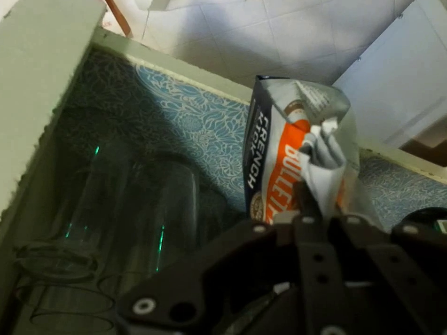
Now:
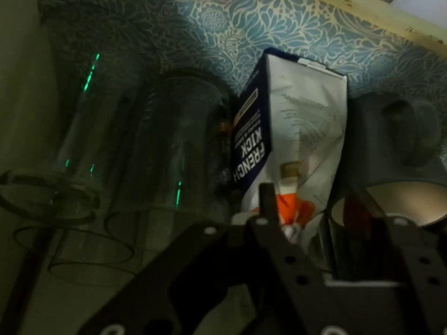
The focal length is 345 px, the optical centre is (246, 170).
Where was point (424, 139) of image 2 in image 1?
hidden
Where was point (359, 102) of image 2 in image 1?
hidden
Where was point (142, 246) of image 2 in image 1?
hidden
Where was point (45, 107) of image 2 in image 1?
[47, 182]
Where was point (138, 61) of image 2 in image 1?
[128, 147]
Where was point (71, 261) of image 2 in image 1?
[52, 311]
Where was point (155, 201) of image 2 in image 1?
[140, 265]
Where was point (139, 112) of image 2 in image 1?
[127, 188]
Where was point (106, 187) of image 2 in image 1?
[101, 254]
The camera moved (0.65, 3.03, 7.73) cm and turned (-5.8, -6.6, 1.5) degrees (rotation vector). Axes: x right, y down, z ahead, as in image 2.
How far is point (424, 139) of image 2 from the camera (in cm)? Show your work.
Match in image 1: hidden, so can't triangulate
Depth ~ 23.0 cm
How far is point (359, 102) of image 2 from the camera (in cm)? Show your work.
Match in image 1: hidden, so can't triangulate
Depth ~ 29.2 cm
